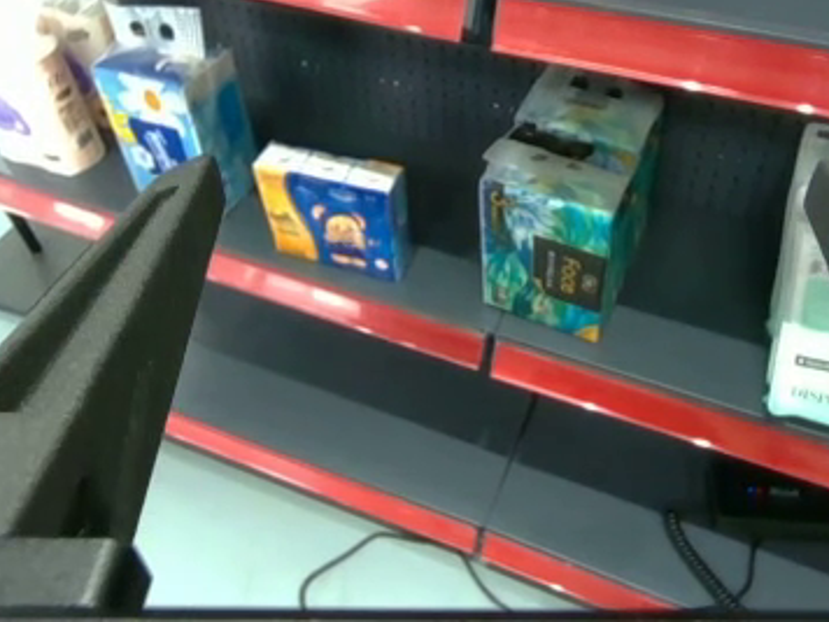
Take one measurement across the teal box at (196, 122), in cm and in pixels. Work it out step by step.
Real size ≈ 15.0 cm
Edges: (119, 143), (245, 109)
Size in pixels = √((245 - 119)² + (143 - 109)²) = 131 px
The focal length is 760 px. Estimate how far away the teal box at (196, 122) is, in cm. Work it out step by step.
Distance = focal length · real size / size in pixels = 760 · 15.0 / 131 = 87.0 cm
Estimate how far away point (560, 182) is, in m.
0.692
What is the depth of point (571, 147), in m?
0.729
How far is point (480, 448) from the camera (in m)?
1.088
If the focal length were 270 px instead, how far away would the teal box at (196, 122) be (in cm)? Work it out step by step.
Distance = focal length · real size / size in pixels = 270 · 15.0 / 131 = 30.9 cm
